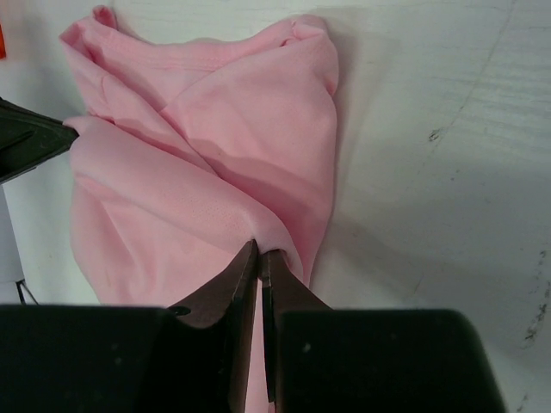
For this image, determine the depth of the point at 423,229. 12.7 centimetres
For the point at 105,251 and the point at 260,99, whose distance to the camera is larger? the point at 105,251
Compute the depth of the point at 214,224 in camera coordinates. 16.1 centimetres
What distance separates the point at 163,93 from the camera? 20.7 centimetres
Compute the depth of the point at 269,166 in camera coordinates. 16.3 centimetres
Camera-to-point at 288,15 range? 14.3 centimetres
